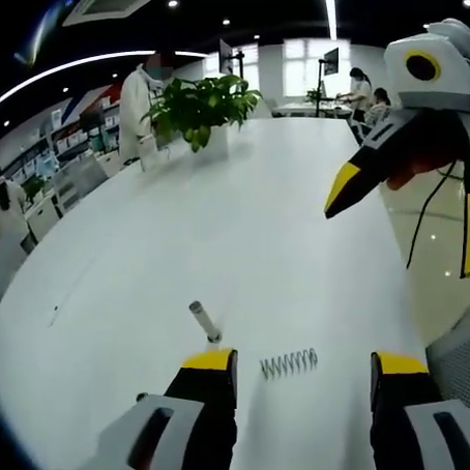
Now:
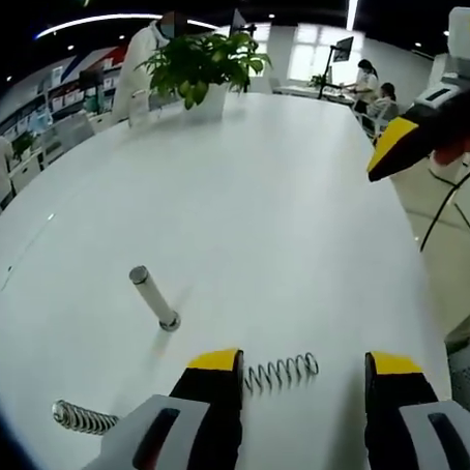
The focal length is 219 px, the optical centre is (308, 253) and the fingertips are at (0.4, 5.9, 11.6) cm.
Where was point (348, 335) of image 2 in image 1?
[350, 336]
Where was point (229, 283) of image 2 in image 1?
[254, 304]
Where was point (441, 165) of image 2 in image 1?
[393, 190]
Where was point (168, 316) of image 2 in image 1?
[213, 332]
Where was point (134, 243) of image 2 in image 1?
[169, 277]
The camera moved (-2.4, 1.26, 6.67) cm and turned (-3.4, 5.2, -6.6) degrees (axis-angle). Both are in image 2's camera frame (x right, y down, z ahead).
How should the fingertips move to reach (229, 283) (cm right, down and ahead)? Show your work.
Match in image 1: (254, 304)
Lens distortion: small
Corrected for the turn = (254, 304) rotated by (3.4, -5.2, 6.6) degrees = (228, 284)
Disparity in x = 228 - 229 = -1 px, too small to triangulate
Estimated depth ~ 16.6 cm
Right of the camera ~ -6.3 cm
Down from the camera ~ 2.4 cm
Offset = (right, down, depth) - fingertips = (-6.3, 2.4, 16.6) - (0.4, 5.9, 11.6) = (-6.7, -3.5, 5.0) cm
Between the fingers? no
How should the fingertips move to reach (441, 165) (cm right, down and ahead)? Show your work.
Match in image 1: (393, 190)
Lens distortion: too large to triangulate
Estimated depth ~ 14.0 cm
Right of the camera ~ 10.5 cm
Down from the camera ~ -7.0 cm
Offset = (right, down, depth) - fingertips = (10.5, -7.0, 14.0) - (0.4, 5.9, 11.6) = (10.1, -12.9, 2.4) cm
Between the fingers? no
